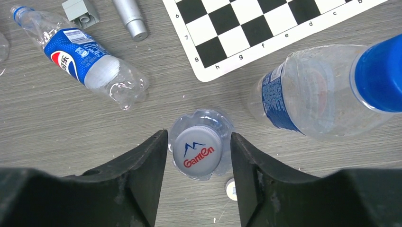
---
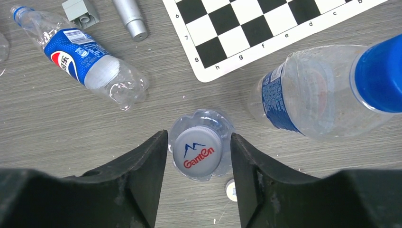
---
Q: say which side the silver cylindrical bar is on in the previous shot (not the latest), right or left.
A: left
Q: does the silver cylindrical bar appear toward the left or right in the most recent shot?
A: left
